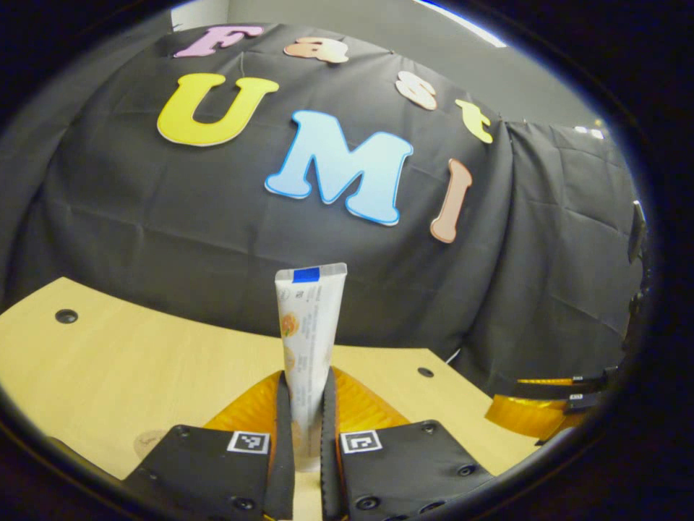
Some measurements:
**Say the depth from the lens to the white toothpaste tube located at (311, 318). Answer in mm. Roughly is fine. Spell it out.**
one hundred one millimetres

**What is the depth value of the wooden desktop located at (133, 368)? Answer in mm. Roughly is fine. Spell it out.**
two hundred twenty-nine millimetres

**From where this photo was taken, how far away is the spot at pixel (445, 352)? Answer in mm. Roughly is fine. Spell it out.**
one thousand thirty-three millimetres

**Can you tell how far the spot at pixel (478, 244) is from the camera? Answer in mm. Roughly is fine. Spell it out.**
nine hundred forty millimetres

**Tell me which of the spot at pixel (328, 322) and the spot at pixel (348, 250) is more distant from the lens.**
the spot at pixel (348, 250)

